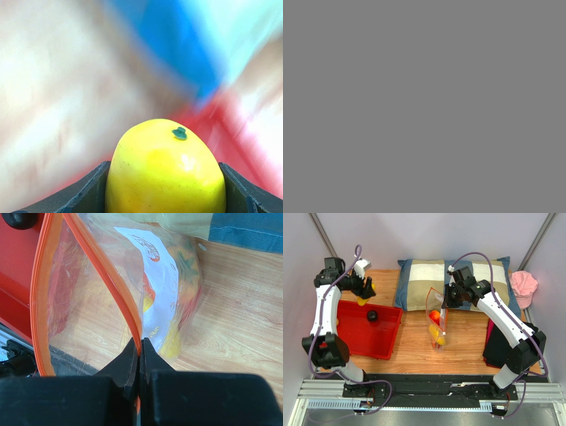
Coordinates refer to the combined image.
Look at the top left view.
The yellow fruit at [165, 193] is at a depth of 103 mm.
